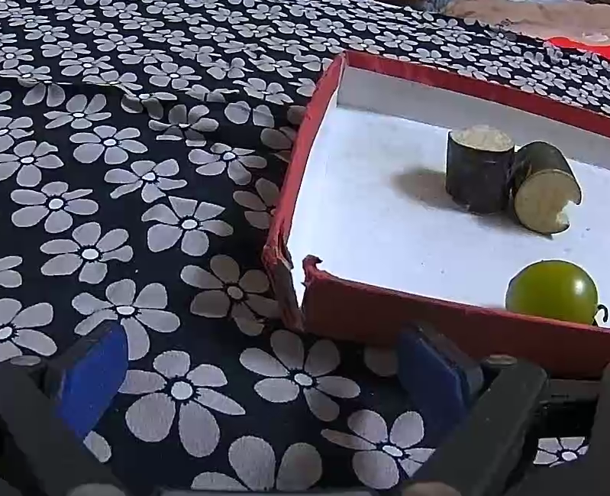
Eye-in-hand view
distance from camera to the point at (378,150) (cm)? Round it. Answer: 30cm
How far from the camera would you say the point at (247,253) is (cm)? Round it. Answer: 22cm
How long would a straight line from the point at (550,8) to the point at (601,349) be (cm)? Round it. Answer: 138cm
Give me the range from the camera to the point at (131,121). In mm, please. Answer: 293mm
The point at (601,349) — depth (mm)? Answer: 174mm
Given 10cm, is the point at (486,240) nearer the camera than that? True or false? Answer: false
